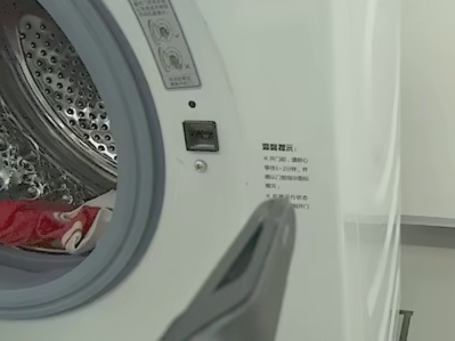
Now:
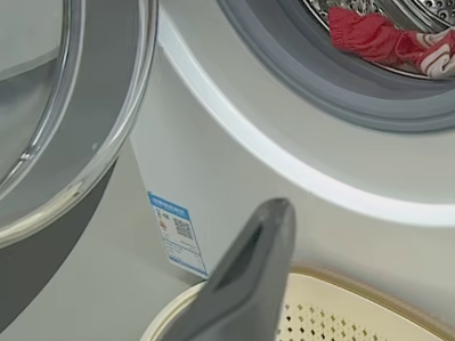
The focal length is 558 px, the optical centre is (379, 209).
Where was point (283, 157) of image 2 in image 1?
out of view
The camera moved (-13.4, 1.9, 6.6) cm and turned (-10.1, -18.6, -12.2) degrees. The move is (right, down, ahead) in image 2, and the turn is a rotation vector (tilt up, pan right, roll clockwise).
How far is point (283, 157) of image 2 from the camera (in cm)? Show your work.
Same point in image 1: out of view, so can't triangulate
Estimated depth: about 50.1 cm
